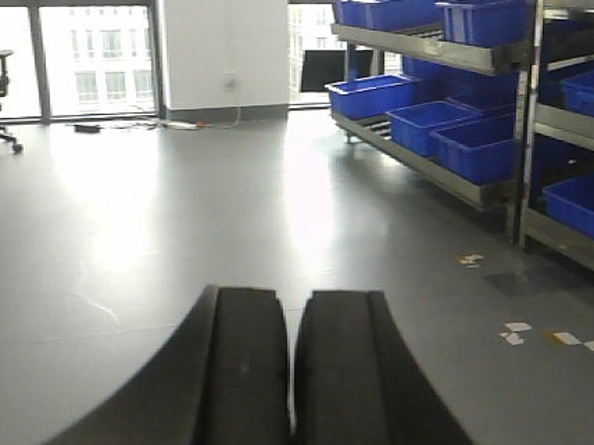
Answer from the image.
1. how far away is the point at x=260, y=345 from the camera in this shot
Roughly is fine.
roughly 0.1 m
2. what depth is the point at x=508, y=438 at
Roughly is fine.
roughly 1.6 m
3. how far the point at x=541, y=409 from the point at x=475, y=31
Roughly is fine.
roughly 1.4 m
